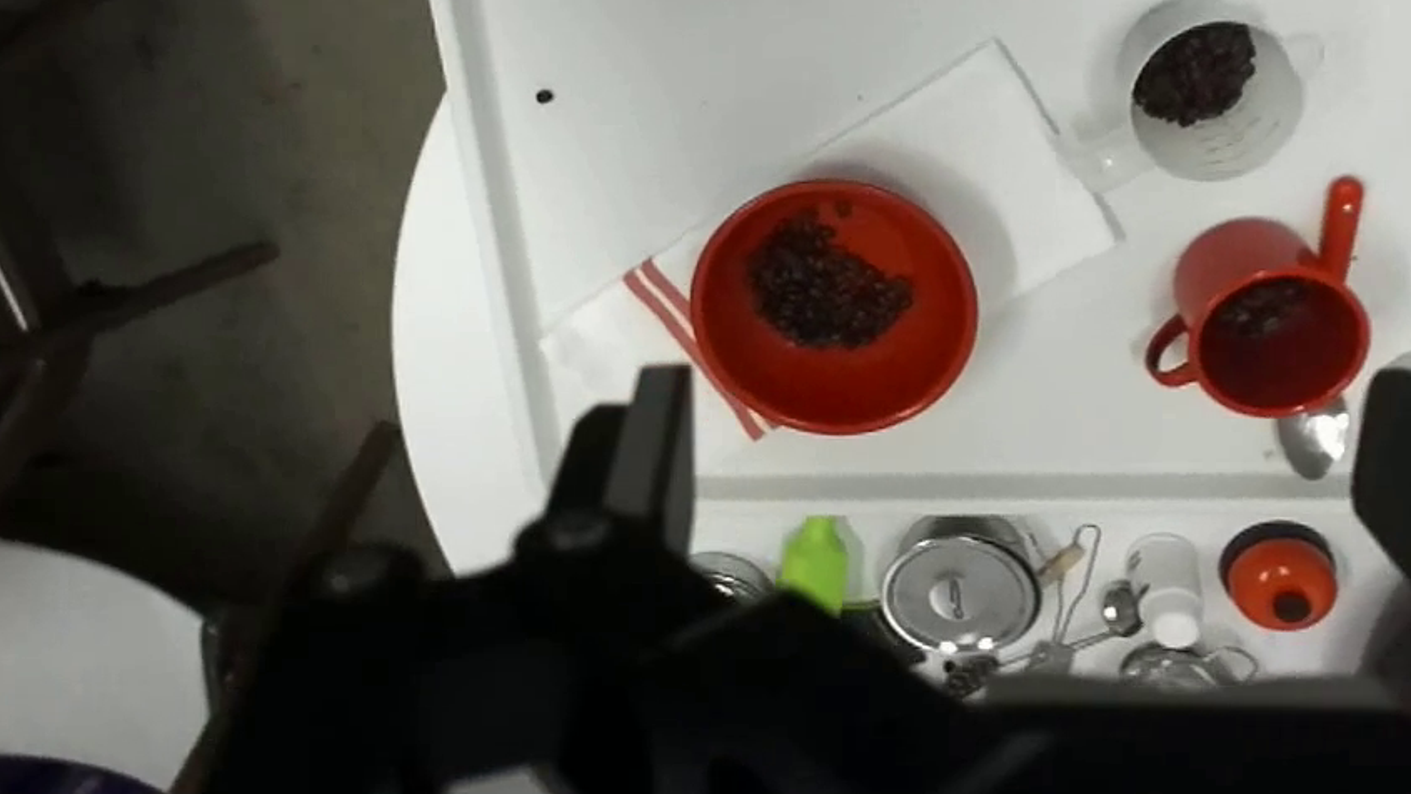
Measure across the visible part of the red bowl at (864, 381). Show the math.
Physical span ≈ 16.8 cm
Edge pixels: (687, 308), (978, 308)
Span in the image = 978 − 687 = 291 px
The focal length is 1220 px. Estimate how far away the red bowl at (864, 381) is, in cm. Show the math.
Distance = focal length × physical span / span in the image = 1220 × 16.8 / 291 = 70.4 cm
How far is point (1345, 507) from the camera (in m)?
0.768
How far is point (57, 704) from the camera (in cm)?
143.9
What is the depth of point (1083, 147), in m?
0.702
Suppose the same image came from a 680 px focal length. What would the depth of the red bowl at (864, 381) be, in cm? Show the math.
Distance = focal length × physical span / span in the image = 680 × 16.8 / 291 = 39.3 cm
